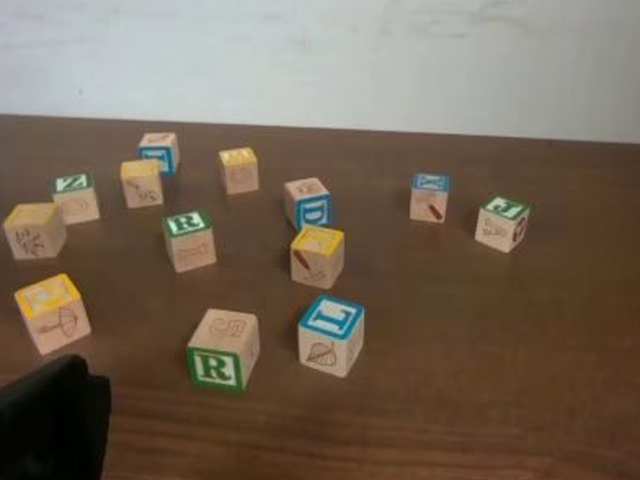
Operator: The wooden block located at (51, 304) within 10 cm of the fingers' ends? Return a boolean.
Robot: false
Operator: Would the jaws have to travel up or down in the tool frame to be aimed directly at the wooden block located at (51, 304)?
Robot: down
